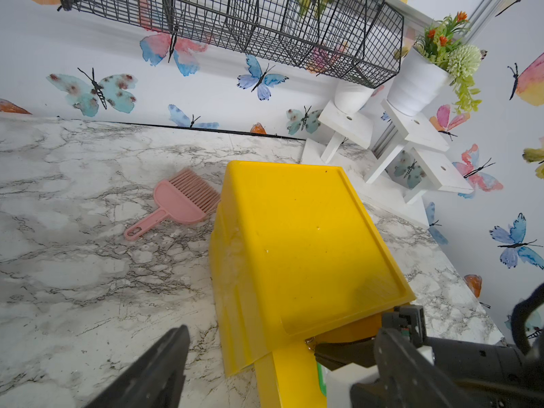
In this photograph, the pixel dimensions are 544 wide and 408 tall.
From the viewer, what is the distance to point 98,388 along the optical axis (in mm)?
291

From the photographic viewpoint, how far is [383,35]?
552 millimetres

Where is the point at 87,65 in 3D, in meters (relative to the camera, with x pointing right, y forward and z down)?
(-0.366, 0.475, -0.258)

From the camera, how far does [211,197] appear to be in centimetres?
51.1

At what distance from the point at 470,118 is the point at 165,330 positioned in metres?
0.93

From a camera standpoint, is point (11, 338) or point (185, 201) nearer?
point (11, 338)

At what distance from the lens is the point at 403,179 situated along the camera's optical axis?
0.87 m

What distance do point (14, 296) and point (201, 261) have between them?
0.793 feet

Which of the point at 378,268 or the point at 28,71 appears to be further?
the point at 28,71

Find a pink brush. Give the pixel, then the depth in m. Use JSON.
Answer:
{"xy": [181, 205], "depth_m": 0.473}

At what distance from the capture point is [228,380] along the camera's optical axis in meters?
0.34

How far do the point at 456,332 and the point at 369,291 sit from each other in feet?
1.61

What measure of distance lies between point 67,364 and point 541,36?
1105 millimetres

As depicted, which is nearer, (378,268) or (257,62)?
(378,268)

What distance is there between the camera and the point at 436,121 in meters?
0.76

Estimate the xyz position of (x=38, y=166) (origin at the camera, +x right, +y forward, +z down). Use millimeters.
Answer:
(-419, 431, -64)

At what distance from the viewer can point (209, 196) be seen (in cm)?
51.0

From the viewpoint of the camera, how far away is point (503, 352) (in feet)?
0.50
